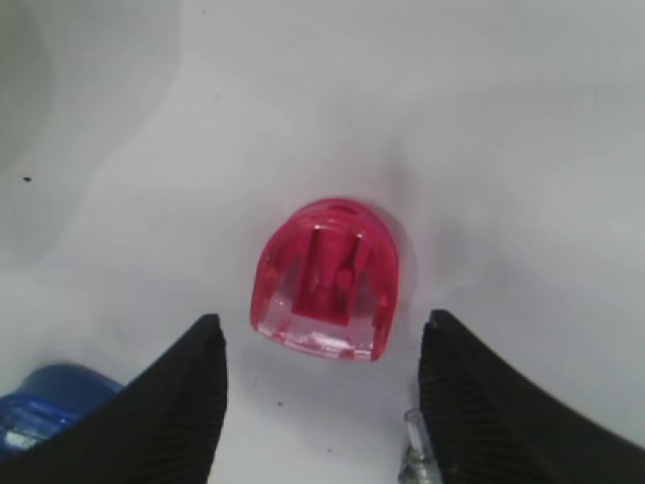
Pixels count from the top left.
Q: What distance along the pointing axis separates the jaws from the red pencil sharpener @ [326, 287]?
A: 0.7 cm.
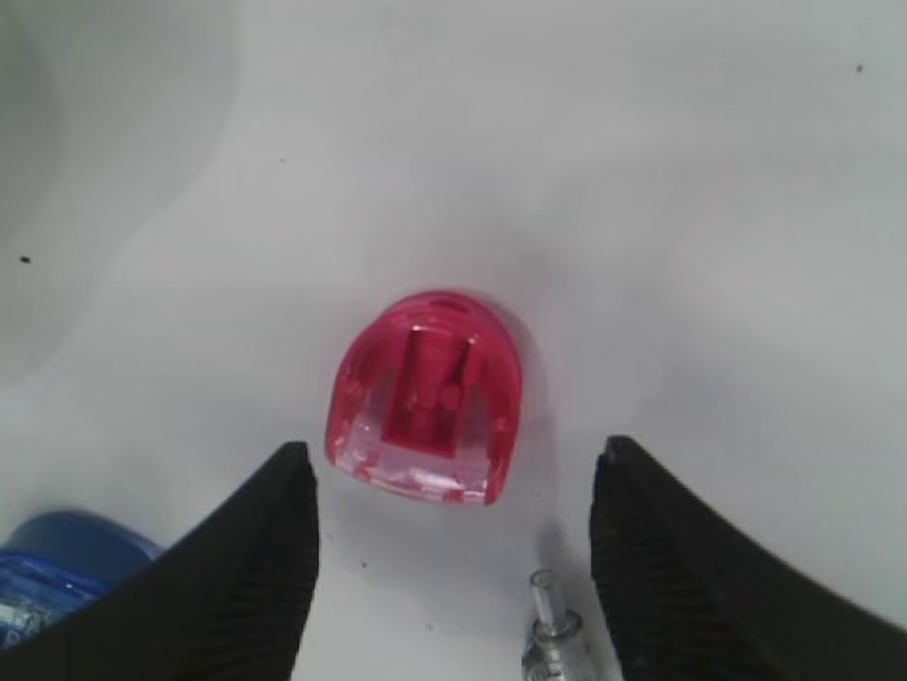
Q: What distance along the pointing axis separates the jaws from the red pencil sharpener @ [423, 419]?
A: 1.4 cm.
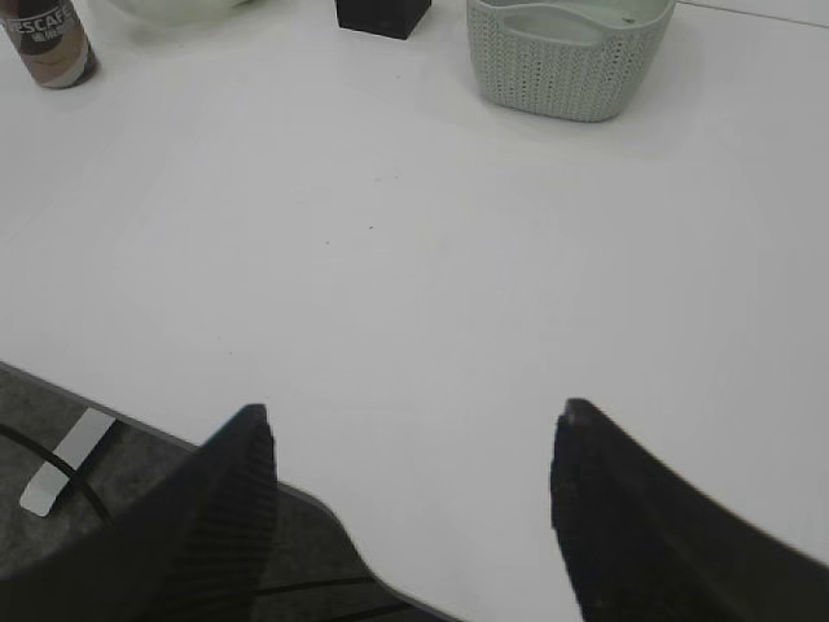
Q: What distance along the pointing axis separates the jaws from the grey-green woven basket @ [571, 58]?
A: 38.8 cm.
